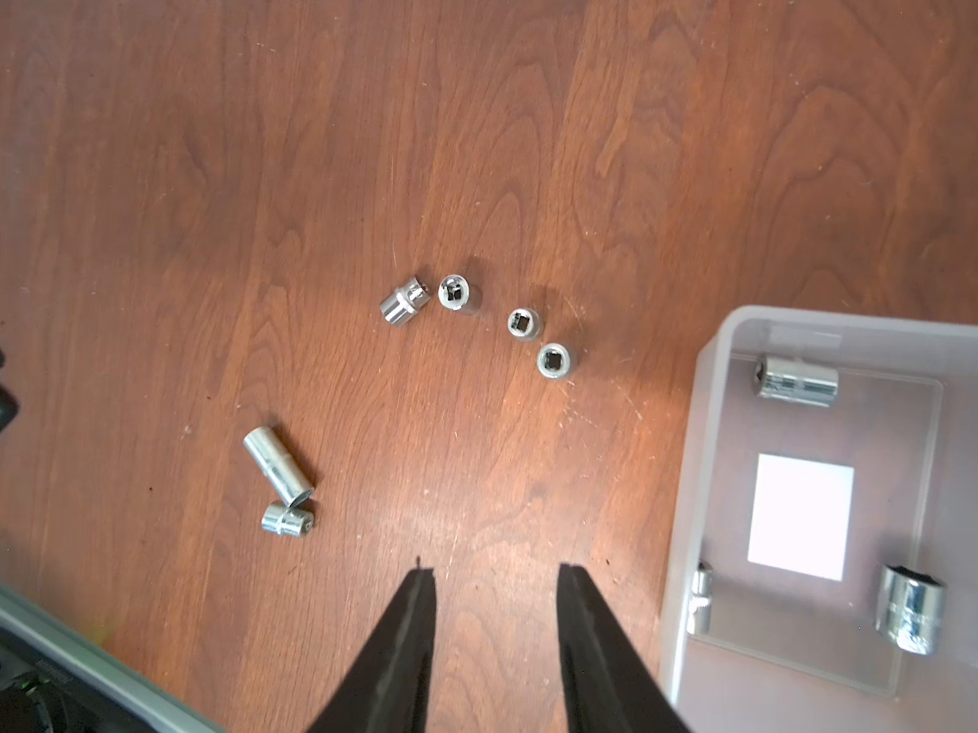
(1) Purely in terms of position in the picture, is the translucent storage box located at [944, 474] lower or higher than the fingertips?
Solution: higher
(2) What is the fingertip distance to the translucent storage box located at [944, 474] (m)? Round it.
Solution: 0.19 meters
